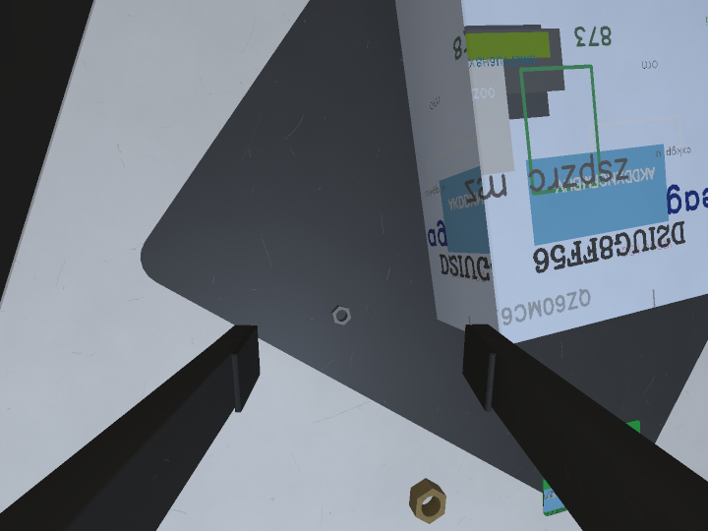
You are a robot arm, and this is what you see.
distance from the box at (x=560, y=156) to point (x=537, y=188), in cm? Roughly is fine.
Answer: 2 centimetres
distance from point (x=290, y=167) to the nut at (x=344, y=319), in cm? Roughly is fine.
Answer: 9 centimetres
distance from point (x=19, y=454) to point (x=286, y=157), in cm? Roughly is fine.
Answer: 19 centimetres
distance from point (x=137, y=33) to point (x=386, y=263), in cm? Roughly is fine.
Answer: 17 centimetres
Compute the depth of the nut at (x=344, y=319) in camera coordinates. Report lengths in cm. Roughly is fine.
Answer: 20 centimetres
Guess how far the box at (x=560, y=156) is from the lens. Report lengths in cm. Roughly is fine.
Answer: 16 centimetres
